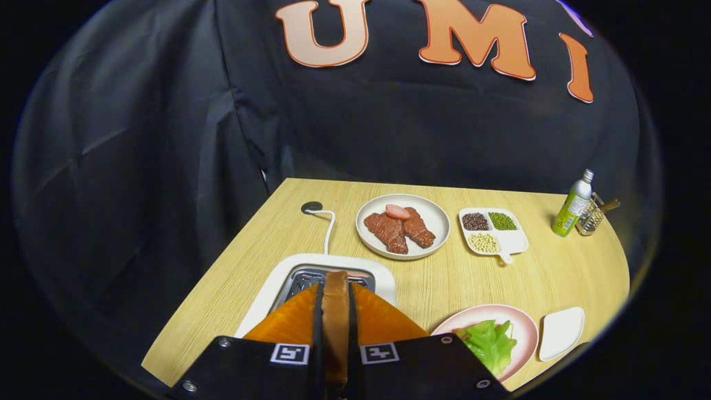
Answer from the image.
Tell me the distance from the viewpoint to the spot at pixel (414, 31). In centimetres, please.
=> I'd estimate 42.0 centimetres.
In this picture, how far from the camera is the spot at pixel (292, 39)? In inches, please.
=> I'd say 19.9 inches.
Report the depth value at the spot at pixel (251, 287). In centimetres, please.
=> The depth is 33.6 centimetres.
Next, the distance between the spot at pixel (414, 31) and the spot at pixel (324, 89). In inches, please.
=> Estimated: 13.8 inches.
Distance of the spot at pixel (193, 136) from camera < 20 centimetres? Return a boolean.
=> false
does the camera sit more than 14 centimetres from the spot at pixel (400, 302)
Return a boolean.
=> true
